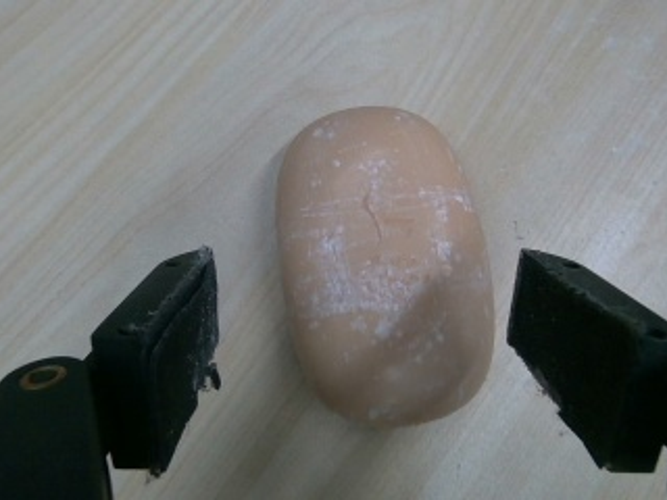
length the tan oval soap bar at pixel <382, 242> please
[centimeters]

8.7 centimeters

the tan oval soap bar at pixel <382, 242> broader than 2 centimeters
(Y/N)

Y

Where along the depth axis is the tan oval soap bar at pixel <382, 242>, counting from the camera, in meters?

0.118 meters

